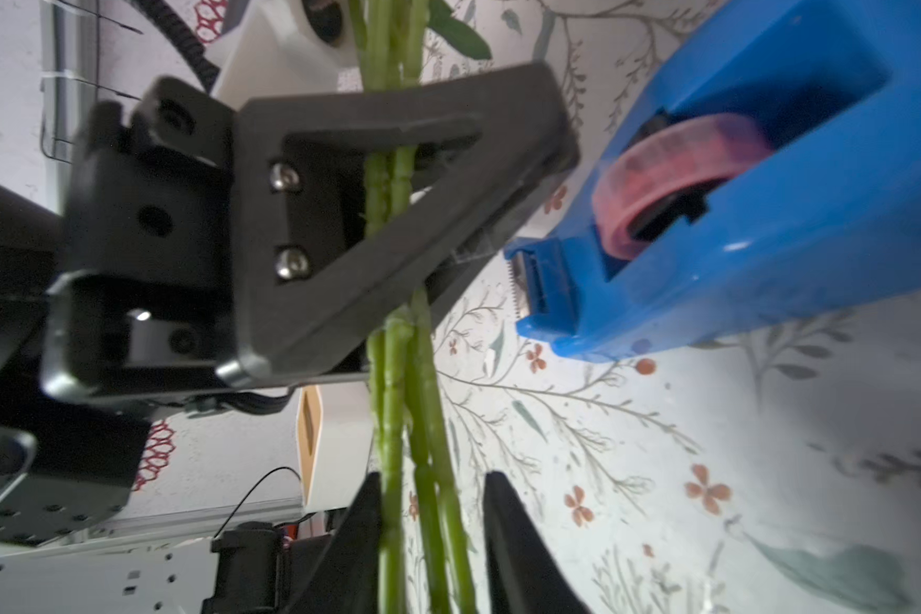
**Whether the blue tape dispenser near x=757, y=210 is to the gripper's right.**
Yes

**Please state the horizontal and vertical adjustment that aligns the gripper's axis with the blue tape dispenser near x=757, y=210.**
Right by 61mm, up by 71mm.

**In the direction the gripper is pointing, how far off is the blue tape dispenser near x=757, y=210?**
Approx. 5mm.

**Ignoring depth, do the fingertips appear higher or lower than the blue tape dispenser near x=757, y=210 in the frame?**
Lower.

